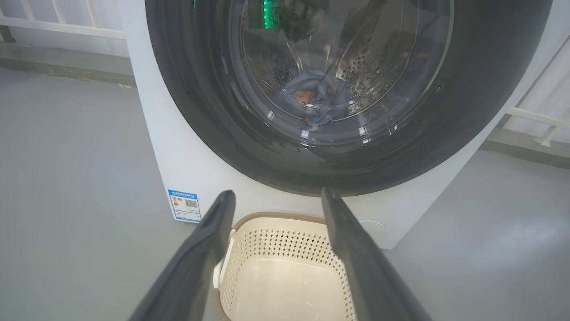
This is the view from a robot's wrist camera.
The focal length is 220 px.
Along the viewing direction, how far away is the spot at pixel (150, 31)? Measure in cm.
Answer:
Its depth is about 26.2 centimetres.
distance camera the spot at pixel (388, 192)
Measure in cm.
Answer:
It's roughly 43.7 centimetres from the lens.
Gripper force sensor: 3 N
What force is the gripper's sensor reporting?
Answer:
The gripper force sensor reads 3 N.
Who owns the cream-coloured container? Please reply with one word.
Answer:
Unknown
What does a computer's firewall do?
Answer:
Filters network traffic
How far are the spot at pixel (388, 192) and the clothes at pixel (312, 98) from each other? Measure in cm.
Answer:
Roughly 24.1 centimetres.
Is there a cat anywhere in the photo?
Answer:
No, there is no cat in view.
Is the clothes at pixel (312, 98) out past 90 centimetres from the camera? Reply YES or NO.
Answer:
NO
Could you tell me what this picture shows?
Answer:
A gripper's two dark fingers reach toward a cream perforated basket on a grey floor in front of a white front-loading washing machine with some fabric inside.
